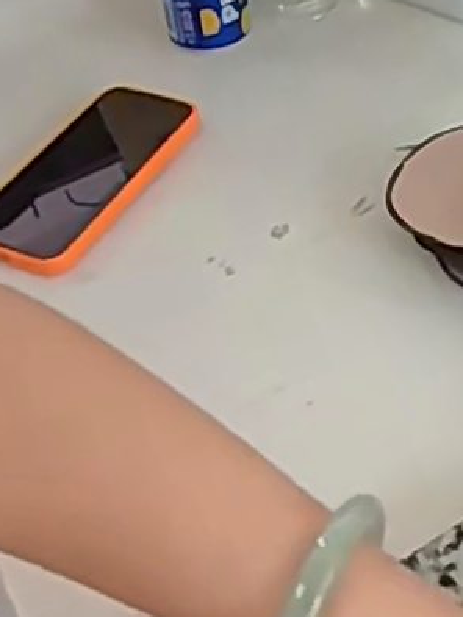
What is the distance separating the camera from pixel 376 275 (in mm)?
540

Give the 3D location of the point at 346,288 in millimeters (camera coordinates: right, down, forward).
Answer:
(66, -12, 540)

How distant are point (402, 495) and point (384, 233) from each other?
0.19m

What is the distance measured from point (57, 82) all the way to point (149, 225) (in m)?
0.20

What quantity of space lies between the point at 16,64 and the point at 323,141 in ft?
0.85

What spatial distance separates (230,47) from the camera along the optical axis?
28.07 inches

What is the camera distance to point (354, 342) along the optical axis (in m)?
0.51

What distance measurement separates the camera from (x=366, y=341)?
50.5cm

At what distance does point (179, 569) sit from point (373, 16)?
0.58 meters

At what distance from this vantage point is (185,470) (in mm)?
283

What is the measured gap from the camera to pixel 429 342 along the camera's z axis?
1.628 ft

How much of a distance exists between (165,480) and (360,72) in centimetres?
48.8

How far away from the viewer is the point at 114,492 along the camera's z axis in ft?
0.93

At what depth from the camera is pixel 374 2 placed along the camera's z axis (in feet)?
2.47

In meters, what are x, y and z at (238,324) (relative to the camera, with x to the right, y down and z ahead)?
(0.005, 0.008, 0.530)

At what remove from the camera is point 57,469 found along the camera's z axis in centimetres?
28.6

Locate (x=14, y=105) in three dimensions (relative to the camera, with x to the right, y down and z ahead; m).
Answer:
(-0.168, -0.158, 0.730)

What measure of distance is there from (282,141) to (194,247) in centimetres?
11.8
